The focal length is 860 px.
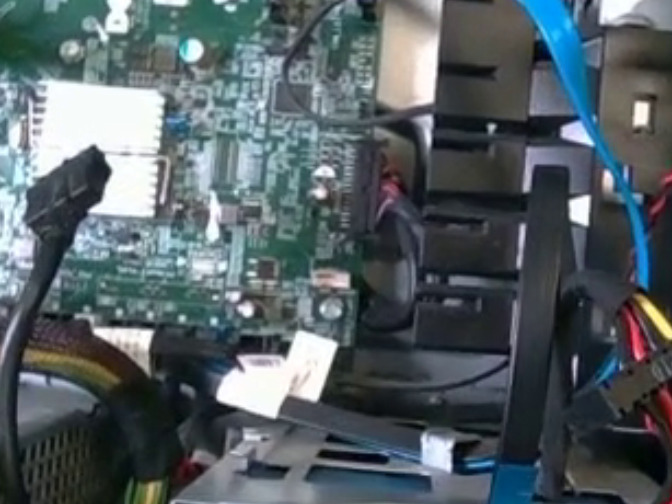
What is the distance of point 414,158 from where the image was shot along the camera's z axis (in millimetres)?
303

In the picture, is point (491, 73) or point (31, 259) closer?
point (491, 73)

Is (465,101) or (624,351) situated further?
(465,101)

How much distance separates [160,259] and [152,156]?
0.036m

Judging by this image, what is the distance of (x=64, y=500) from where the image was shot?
271 millimetres

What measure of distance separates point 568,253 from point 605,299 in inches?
0.85

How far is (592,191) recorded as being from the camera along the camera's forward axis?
0.217m

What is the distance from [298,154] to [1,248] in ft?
0.362

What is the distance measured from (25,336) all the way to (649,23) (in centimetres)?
17.8

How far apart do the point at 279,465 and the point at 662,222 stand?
0.371 ft

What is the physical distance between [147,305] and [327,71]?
10.4 centimetres

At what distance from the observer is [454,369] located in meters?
0.300

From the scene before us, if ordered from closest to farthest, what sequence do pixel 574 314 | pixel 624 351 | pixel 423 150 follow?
1. pixel 624 351
2. pixel 574 314
3. pixel 423 150

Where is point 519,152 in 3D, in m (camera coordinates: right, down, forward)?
(0.049, -0.026, 0.226)

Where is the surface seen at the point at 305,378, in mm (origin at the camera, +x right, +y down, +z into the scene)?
(-8, 36, 247)

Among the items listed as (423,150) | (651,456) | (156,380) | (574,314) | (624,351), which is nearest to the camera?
(624,351)

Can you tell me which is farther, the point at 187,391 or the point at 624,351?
the point at 187,391

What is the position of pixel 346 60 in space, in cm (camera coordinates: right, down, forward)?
(0.4, -6.8, 30.8)

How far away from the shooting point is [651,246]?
212mm

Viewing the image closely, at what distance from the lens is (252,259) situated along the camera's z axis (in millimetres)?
308

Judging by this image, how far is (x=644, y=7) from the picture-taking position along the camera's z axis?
22.0cm

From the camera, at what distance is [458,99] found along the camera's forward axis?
0.228 meters

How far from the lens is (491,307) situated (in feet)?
0.741
